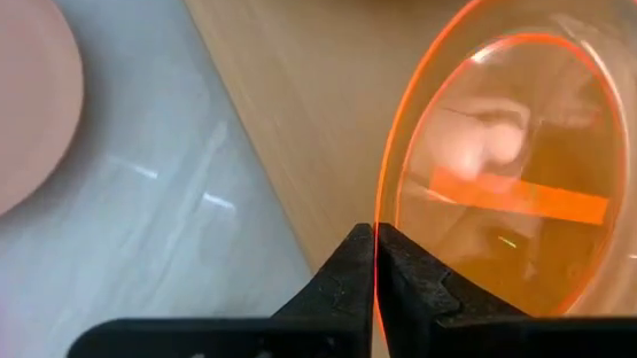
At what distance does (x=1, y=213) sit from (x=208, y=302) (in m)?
0.15

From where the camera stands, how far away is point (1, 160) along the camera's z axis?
262 mm

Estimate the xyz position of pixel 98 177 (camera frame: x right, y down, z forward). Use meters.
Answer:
(-0.158, -0.001, 0.275)

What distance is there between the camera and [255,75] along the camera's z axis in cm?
14.6

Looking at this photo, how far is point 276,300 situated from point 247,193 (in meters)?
0.09

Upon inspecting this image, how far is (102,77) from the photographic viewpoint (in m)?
0.28

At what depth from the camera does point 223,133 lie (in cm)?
29.0

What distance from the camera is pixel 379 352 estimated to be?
14.7 centimetres

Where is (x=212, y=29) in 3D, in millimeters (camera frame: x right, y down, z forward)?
(-40, -58, 145)

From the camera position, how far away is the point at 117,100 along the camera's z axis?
280mm

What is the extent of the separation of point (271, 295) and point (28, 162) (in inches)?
7.57

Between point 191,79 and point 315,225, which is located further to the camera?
point 191,79

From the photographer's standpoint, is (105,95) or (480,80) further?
(105,95)

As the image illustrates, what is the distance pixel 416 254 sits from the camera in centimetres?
7.9

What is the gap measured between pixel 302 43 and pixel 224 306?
0.693 ft

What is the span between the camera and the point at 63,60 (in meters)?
0.26

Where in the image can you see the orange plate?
[533, 149]
